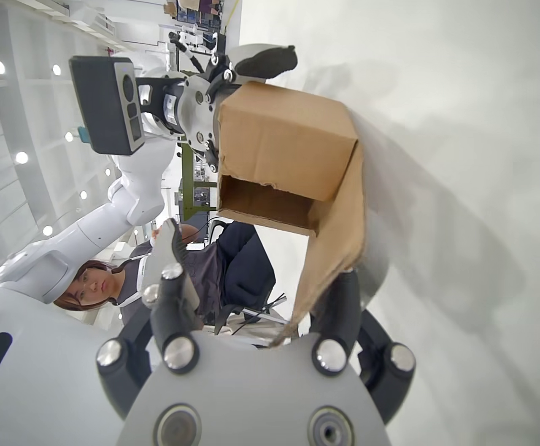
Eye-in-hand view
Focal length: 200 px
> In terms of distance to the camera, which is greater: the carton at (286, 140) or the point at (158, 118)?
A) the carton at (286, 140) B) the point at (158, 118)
B
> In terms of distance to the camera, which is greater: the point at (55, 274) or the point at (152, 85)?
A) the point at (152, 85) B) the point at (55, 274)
B
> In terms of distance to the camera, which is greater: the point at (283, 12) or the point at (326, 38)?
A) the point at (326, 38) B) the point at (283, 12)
B
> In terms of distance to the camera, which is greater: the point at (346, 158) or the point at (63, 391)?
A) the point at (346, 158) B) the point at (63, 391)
B
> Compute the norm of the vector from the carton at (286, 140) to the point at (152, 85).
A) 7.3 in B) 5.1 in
A
